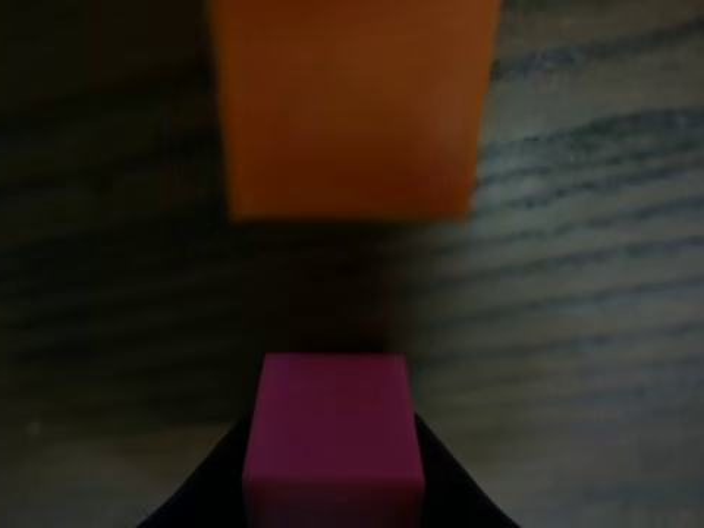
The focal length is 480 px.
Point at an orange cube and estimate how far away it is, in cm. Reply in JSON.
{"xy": [351, 107], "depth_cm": 4.7}
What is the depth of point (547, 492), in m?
0.12
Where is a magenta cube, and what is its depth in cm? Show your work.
Position in the image: (335, 418)
Edges: (248, 440), (417, 440)
Size in the image = 417 - 248 = 169 px
Real size ~ 2.7 cm
Depth = focal length * real size / size in the image = 480 * 2.7 / 169 = 7.7 cm
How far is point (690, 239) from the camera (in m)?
0.08
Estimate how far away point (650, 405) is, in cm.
10.3
